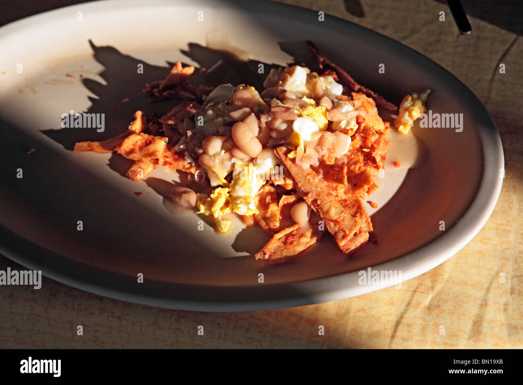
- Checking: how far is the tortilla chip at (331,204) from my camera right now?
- 31.2 cm
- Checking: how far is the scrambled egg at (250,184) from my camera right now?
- 31.8 cm
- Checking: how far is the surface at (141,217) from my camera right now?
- 32.3 cm
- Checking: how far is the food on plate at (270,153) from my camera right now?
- 31.5 cm
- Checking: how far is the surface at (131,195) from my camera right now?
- 33.1 cm
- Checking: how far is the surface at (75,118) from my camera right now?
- 36.2 cm
